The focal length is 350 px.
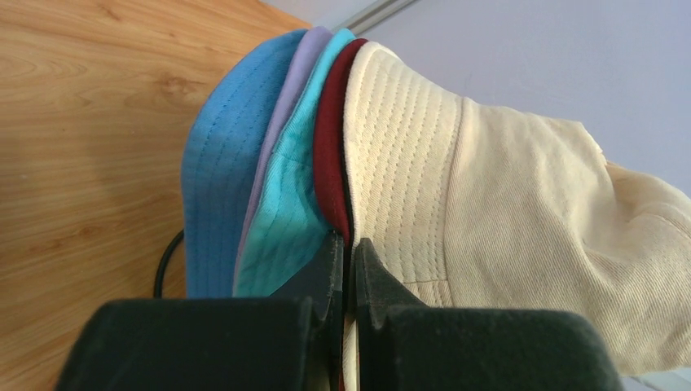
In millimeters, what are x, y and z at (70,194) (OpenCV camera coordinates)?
(-179, -3, 221)

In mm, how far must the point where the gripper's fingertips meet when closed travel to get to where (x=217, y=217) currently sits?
58

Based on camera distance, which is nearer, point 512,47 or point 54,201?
point 54,201

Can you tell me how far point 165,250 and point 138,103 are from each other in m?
0.123

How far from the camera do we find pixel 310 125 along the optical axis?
0.137 metres

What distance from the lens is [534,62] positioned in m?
0.587

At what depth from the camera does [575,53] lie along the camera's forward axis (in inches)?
22.09

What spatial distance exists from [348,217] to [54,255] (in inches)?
7.49

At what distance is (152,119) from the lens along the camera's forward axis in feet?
0.952

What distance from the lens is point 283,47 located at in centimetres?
16.0

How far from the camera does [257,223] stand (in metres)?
0.128

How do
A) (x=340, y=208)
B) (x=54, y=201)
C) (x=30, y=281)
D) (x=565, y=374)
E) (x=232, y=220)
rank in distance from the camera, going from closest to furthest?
(x=565, y=374) < (x=340, y=208) < (x=232, y=220) < (x=30, y=281) < (x=54, y=201)

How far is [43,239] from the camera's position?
0.664 ft

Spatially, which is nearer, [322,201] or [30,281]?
[322,201]

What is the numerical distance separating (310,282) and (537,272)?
0.309 ft

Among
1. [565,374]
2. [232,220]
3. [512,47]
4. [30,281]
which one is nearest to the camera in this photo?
[565,374]

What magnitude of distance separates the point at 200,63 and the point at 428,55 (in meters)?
0.437

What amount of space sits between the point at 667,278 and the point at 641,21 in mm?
584

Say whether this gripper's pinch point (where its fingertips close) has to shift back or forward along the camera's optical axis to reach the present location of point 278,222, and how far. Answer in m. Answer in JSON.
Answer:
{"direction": "back", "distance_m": 0.019}

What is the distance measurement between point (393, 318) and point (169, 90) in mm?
342

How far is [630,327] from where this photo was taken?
13.0cm

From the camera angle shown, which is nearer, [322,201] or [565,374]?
[565,374]

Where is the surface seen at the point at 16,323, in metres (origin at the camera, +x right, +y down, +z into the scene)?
(-0.175, 0.065, 0.182)

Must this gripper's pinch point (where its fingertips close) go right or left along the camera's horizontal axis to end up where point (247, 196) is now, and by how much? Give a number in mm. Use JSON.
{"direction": "left", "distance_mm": 43}

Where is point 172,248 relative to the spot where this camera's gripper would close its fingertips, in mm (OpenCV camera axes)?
(-136, 19, 118)

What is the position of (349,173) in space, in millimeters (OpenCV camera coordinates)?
(-1, -9, 129)

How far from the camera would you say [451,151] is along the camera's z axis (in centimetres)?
14.6
